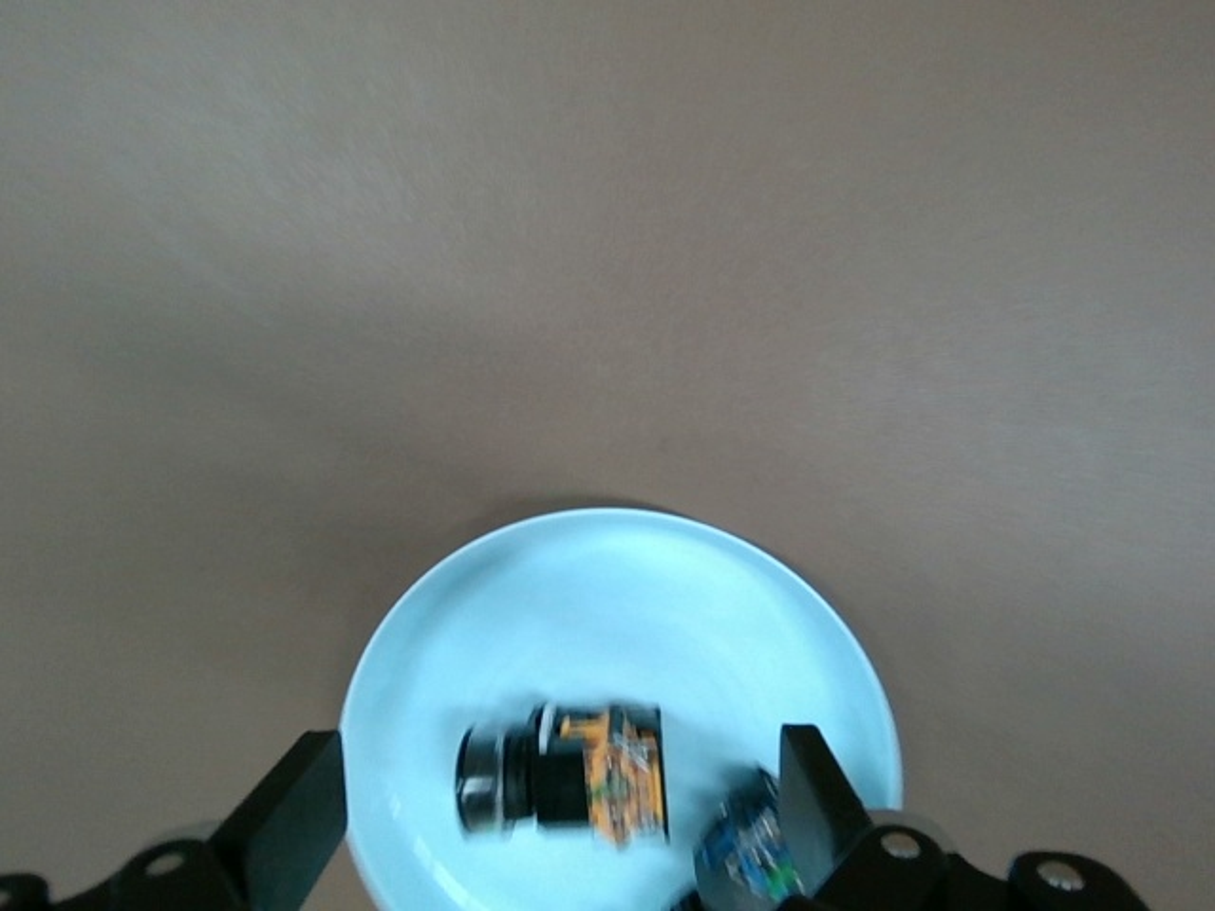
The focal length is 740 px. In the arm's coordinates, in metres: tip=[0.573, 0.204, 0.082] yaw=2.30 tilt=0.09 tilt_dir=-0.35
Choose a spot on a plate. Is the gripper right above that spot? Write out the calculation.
Plate: pixel (608, 608)
Going straight down, the gripper lands at: (603, 612)
Error right in the picture ≈ 0.002 m
Error up in the picture ≈ 0.002 m
Picture right, in the arm's axes = (cos(yaw), sin(yaw)) = (cos(2.30), sin(2.30)) = (-0.666, 0.746)
Picture up, in the arm's axes = (-sin(yaw), cos(yaw)) = (-0.746, -0.666)
Move = error right × picture right + error up × picture up = 0.002 × (-0.666, 0.746) + 0.002 × (-0.746, -0.666) = (-0.003, 0.000) m
Target = tip + move = (0.573, 0.204) + (-0.003, 0.000) = (0.570, 0.204) m
Distance to move = √((-0.003)² + 0.000²) = 0.003 m
Lined up (within 0.02 m)? 0.003 < 0.02, so yes
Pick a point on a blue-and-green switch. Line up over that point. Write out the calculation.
Blue-and-green switch: pixel (745, 847)
Going straight down, the gripper lands at: (603, 612)
Error right in the picture ≈ 0.046 m
Error up in the picture ≈ -0.070 m
Picture right, in the arm's axes = (cos(yaw), sin(yaw)) = (cos(2.30), sin(2.30)) = (-0.666, 0.746)
Picture up, in the arm's axes = (-sin(yaw), cos(yaw)) = (-0.746, -0.666)
Move = error right × picture right + error up × picture up = 0.046 × (-0.666, 0.746) + (-0.070) × (-0.746, -0.666) = (0.022, 0.081) m
Target = tip + move = (0.573, 0.204) + (0.022, 0.081) = (0.595, 0.285) m
Distance to move = √(0.022² + 0.081²) = 0.084 m
Lined up before the move (within 0.02 m)? 0.084 ≥ 0.02, so no
